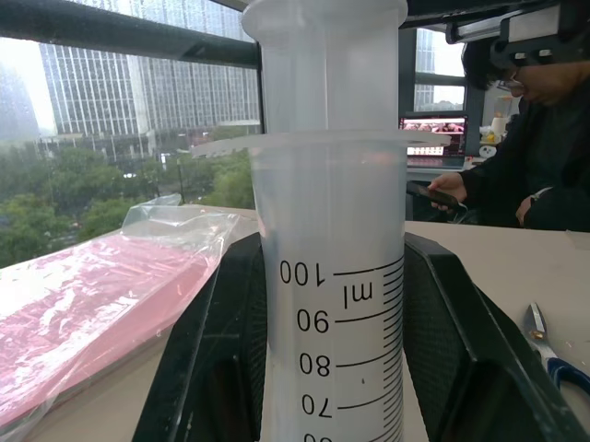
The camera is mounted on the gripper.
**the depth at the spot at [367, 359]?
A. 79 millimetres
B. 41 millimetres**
A

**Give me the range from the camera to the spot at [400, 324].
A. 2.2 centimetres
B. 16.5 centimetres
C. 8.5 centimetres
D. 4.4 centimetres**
C

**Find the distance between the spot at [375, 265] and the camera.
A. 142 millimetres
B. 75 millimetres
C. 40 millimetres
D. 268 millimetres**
B

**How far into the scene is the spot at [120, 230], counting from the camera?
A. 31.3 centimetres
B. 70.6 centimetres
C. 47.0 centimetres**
C

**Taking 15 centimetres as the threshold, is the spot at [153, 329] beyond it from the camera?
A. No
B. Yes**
B

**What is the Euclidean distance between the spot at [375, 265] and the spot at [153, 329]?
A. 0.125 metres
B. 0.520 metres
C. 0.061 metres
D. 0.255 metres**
D

